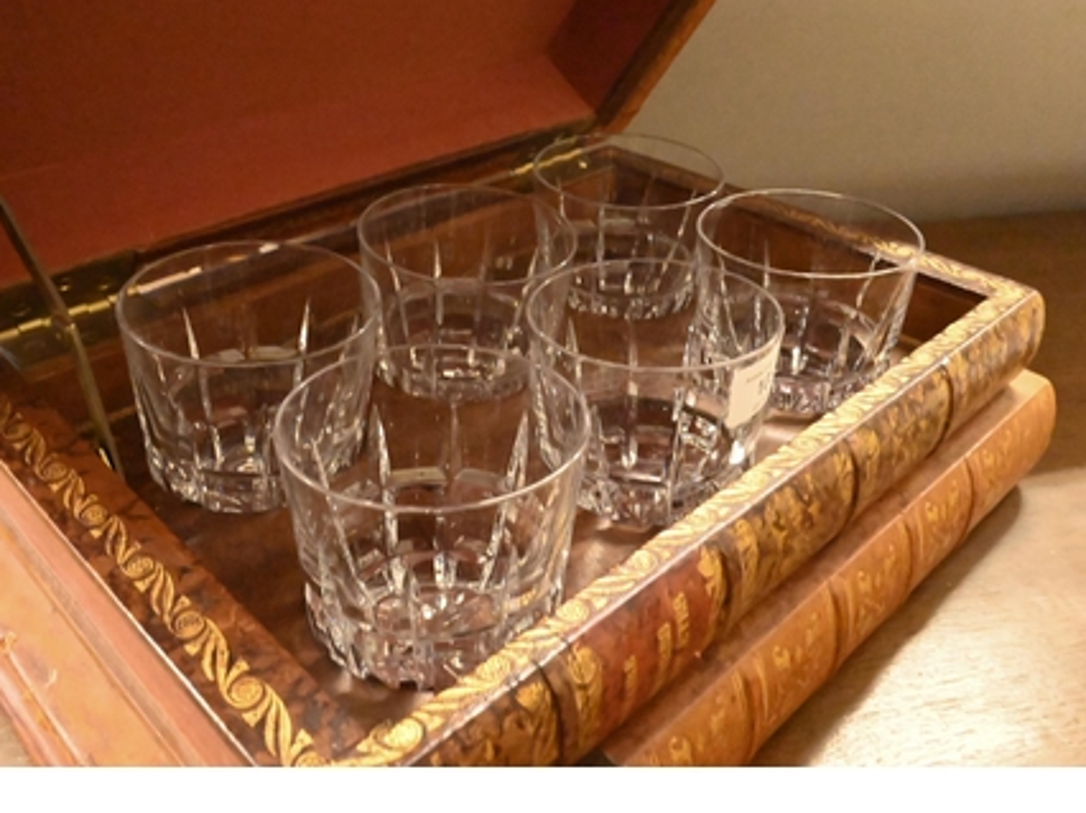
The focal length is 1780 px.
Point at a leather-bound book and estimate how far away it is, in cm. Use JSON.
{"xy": [837, 597], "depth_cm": 59.3}
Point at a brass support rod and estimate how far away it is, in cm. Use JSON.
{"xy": [59, 324], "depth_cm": 60.8}
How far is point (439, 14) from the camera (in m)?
0.77
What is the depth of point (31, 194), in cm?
65.3
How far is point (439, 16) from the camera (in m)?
0.77
